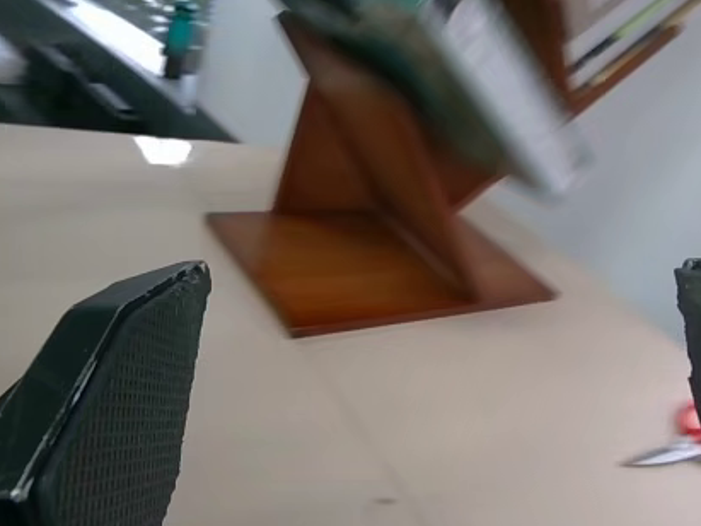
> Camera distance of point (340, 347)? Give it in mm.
443 mm
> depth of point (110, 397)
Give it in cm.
7.1 cm
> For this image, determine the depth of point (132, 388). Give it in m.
0.076 m
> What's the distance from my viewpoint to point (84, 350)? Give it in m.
0.072 m
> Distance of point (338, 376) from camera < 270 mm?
no
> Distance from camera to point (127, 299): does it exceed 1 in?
yes
